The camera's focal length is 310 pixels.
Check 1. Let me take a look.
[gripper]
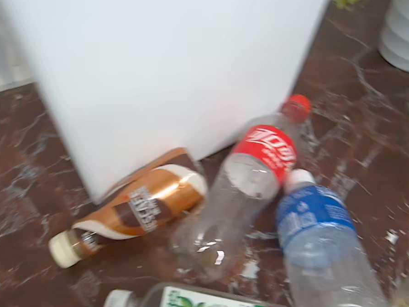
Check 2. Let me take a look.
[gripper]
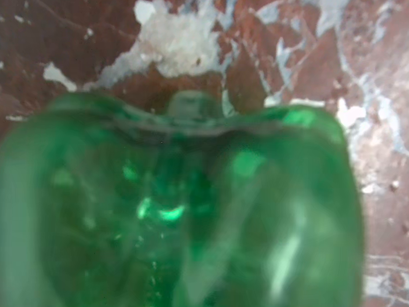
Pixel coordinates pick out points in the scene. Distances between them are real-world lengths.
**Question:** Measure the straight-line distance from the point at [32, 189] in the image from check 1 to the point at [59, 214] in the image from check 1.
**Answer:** 2.1 inches

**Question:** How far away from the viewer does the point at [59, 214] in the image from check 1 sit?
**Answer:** 12.9 inches

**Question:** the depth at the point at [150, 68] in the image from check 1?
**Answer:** 9.6 inches

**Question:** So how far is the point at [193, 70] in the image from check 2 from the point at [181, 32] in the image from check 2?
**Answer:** 0.4 inches

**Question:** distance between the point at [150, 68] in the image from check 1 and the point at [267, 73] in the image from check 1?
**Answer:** 5.7 inches

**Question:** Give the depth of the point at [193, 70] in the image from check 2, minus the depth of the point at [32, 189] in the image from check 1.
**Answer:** -10.4 inches

